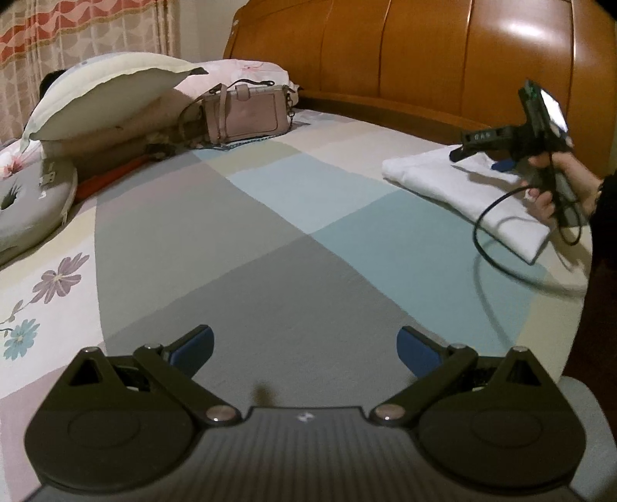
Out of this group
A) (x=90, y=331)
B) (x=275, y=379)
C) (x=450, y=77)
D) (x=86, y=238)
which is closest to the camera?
(x=275, y=379)

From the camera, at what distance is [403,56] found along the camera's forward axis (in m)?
0.589

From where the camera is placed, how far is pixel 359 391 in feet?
0.596

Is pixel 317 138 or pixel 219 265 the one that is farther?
pixel 317 138

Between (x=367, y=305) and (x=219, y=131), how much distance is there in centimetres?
58.3

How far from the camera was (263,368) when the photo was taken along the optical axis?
0.654ft

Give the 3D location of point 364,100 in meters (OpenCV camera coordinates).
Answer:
(0.170, -0.465, 0.735)

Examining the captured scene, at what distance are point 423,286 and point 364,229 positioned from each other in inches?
4.10

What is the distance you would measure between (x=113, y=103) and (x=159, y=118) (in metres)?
0.173

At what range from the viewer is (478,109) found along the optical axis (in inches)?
19.56

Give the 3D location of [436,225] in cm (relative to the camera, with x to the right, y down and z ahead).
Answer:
(16.0, -4.2, 32.5)

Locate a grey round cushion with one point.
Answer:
[27,201]

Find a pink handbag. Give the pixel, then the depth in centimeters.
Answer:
[246, 114], 62.7 centimeters

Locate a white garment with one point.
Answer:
(459, 190)

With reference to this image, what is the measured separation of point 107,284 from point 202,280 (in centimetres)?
12.6

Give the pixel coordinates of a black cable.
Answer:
(476, 237)

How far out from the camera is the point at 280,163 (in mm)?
505

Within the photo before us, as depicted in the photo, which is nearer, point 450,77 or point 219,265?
point 219,265

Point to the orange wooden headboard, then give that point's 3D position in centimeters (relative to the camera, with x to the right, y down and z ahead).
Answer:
(423, 57), at (29.8, -51.1, 54.7)

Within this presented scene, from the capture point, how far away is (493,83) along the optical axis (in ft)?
1.444

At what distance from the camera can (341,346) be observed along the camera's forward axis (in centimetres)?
21.1

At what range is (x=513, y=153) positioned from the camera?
11.21 inches
